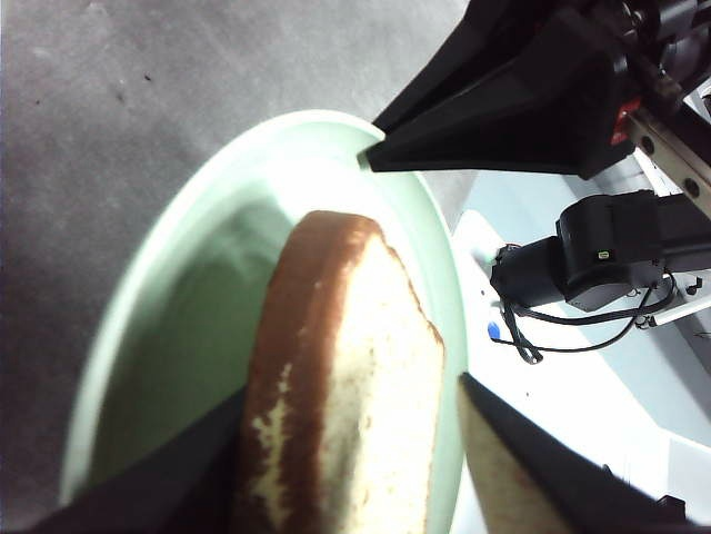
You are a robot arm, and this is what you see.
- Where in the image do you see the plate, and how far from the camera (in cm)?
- <210, 299>, 14 cm
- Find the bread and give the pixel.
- <344, 377>
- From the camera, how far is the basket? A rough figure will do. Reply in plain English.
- I don't see any basket in this image.
